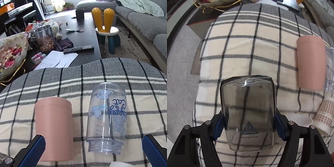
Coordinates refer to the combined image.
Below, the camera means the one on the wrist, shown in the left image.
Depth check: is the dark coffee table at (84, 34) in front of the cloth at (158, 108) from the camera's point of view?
No
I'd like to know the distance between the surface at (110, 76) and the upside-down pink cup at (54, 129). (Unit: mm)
207 millimetres
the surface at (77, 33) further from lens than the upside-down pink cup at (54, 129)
Yes
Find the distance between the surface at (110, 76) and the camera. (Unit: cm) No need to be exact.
31 centimetres
